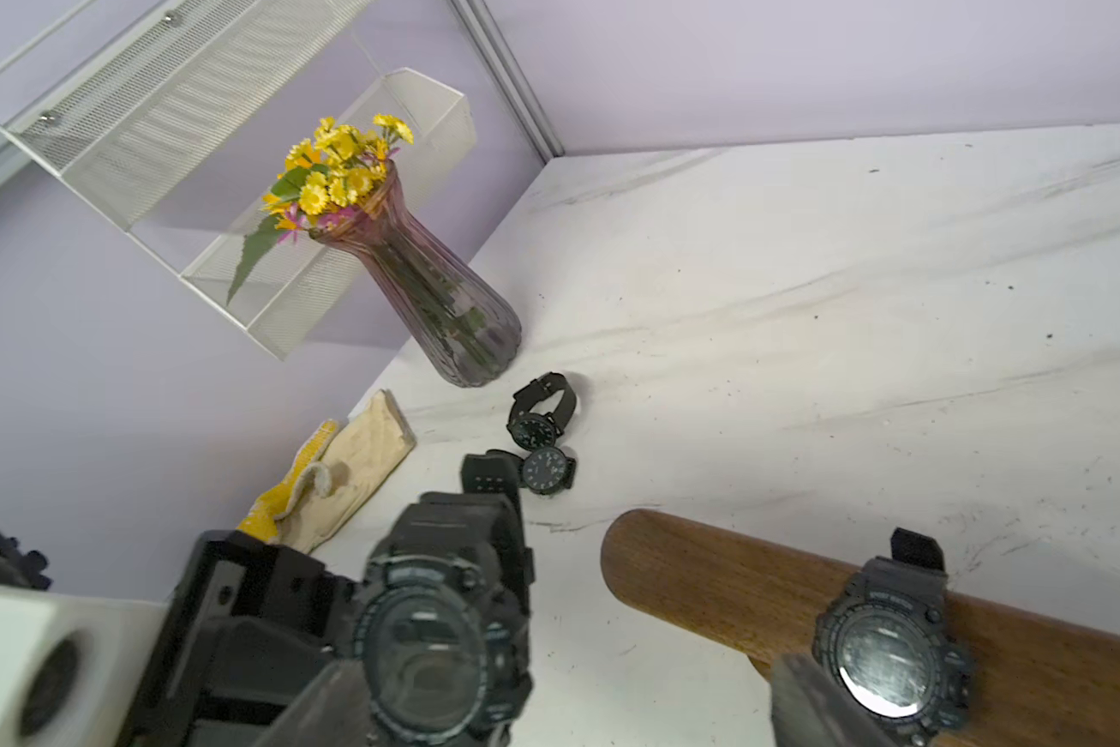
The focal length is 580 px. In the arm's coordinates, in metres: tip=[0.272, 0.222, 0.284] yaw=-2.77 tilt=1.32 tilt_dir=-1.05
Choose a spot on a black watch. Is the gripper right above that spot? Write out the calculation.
Black watch: pixel (435, 651)
Where the gripper would land: below the image
Error right in the image ≈ -0.056 m
Error up in the image ≈ 0.026 m
Image right, in the arm's axes = (cos(yaw), sin(yaw)) = (cos(-2.77), sin(-2.77)) = (-0.932, -0.363)
Image up, in the arm's axes = (-sin(yaw), cos(yaw)) = (0.363, -0.932)
Move = error right × image right + error up × image up = -0.056 × (-0.932, -0.363) + 0.026 × (0.363, -0.932) = (0.062, -0.004) m
New position = tip + move = (0.272, 0.222) + (0.062, -0.004) = (0.334, 0.218) m
Length of the move = √(0.062² + (-0.004)²) = 0.062 m
Lined up (within 0.02 m)? 0.062 ≥ 0.02, so no
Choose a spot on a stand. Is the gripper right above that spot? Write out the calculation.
Stand: pixel (1086, 702)
Where the gripper would land: below the image
Error right in the image ≈ 0.101 m
Error up in the image ≈ 0.035 m
Image right, in the arm's axes = (cos(yaw), sin(yaw)) = (cos(-2.77), sin(-2.77)) = (-0.932, -0.363)
Image up, in the arm's axes = (-sin(yaw), cos(yaw)) = (0.363, -0.932)
Move = error right × image right + error up × image up = 0.101 × (-0.932, -0.363) + 0.035 × (0.363, -0.932) = (-0.081, -0.069) m
New position = tip + move = (0.272, 0.222) + (-0.081, -0.069) = (0.191, 0.153) m
Length of the move = √((-0.081)² + (-0.069)²) = 0.106 m
Lined up (within 0.02 m)? 0.106 ≥ 0.02, so no
